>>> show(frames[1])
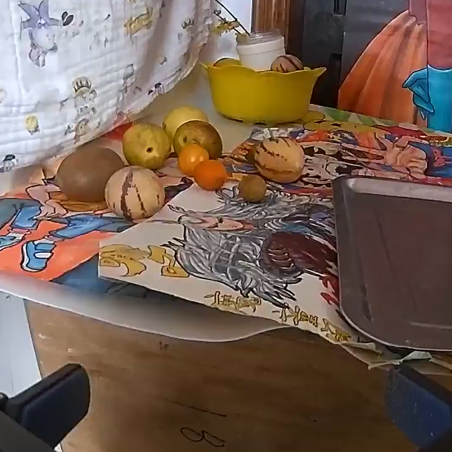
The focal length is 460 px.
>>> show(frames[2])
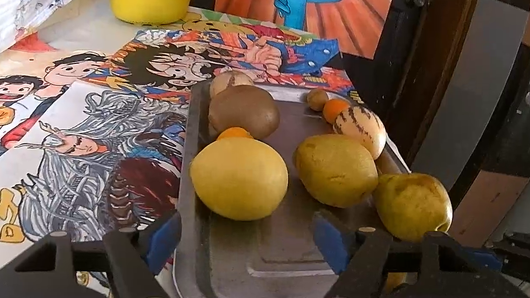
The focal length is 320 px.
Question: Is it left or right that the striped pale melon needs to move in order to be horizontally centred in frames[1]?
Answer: right

